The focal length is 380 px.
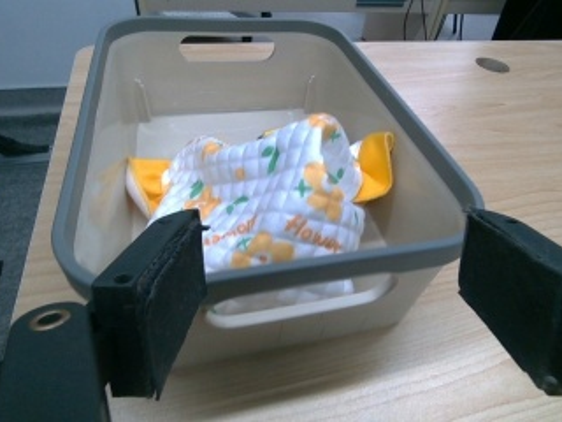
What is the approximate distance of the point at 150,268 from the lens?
7.3 centimetres

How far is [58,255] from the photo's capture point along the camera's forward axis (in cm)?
14.7

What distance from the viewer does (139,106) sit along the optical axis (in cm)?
34.2

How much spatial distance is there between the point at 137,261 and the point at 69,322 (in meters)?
0.016

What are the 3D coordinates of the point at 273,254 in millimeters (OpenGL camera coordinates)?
(-3, -20, -175)

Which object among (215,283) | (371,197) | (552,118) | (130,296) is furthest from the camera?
(552,118)

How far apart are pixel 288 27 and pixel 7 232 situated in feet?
3.203

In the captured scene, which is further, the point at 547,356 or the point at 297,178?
the point at 297,178

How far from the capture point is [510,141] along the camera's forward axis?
0.394 m

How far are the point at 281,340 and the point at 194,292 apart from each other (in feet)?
0.413

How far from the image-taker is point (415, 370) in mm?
214

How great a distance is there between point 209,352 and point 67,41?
54.90 inches

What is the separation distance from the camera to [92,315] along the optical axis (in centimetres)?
6.7

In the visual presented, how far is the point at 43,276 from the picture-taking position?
0.785 ft

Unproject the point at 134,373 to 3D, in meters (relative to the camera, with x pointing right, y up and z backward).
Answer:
(-0.026, -0.029, -0.069)

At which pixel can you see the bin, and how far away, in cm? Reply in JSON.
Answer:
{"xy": [438, 181], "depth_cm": 21.3}

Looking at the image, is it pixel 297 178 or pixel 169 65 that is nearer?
pixel 297 178

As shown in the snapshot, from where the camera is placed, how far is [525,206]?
0.322 meters
